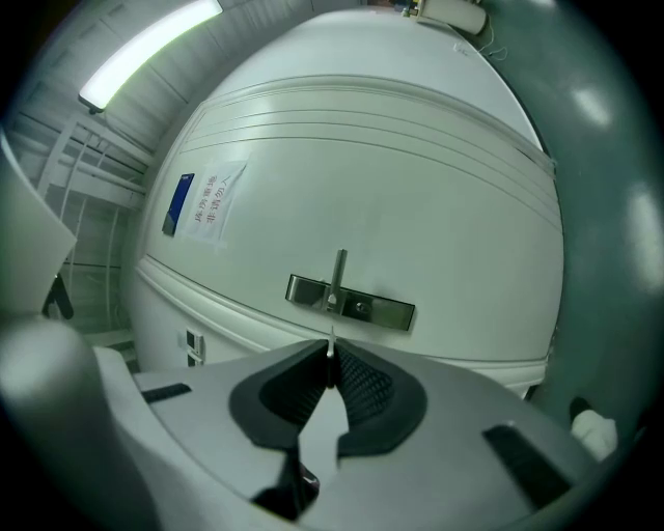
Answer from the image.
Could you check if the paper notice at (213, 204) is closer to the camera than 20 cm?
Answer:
no
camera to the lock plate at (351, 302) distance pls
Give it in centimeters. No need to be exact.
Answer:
About 38 cm.
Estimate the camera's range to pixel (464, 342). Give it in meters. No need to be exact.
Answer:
I'd estimate 0.34 m.
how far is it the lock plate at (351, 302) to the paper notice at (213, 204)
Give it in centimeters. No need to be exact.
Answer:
My estimate is 57 cm.
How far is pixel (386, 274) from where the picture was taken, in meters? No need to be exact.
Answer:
That's 0.38 m.
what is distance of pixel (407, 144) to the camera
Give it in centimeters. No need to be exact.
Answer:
That's 40 cm.
